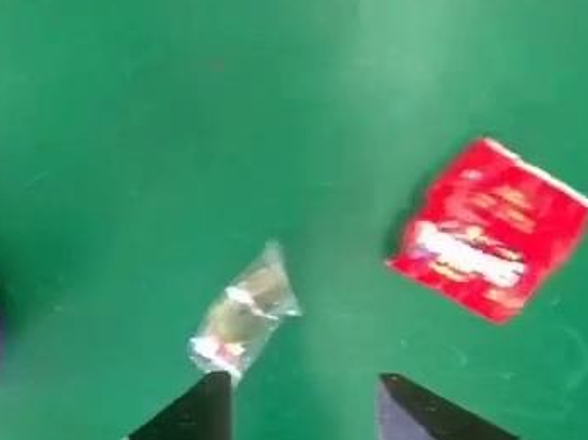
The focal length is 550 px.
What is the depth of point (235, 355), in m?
0.285
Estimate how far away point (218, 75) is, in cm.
24.0
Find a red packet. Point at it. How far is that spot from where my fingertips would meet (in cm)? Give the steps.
Where the fingertips would meet: pixel (307, 397), depth ~ 11.0 cm
Red packet: pixel (493, 250), depth ~ 26.2 cm
Forward = object depth - fingertip depth = 26.2 - 11.0 = 15.2 cm
Right of the fingertips ~ 10.3 cm
Down from the fingertips ~ -4.3 cm
Distance = sqrt(forward**2 + right**2 + down**2) = sqrt(15.2**2 + 10.3**2 + (-4.3)**2) = 18.9 cm
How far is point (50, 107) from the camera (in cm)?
24.8
